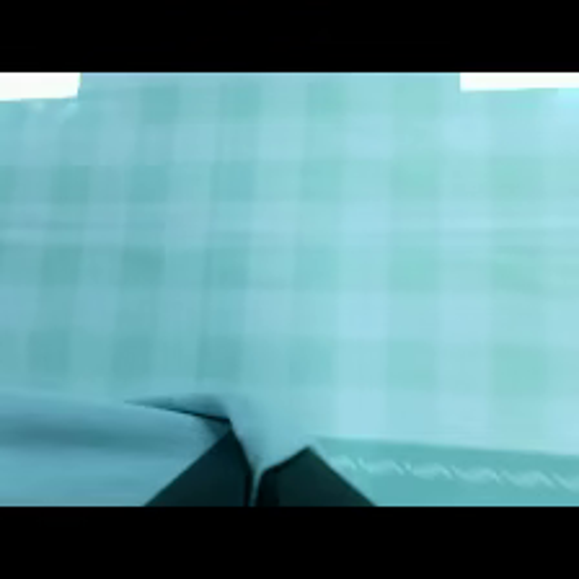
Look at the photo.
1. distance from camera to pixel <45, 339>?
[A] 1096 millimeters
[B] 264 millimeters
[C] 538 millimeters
C
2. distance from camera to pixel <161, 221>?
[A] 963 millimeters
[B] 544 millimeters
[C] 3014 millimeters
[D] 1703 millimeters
B
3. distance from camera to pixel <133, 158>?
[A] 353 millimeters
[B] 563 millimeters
B
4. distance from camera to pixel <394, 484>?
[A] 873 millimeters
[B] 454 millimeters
B
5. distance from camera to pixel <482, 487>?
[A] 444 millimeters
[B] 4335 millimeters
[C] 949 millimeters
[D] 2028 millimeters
A
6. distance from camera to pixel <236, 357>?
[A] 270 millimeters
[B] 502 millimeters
B
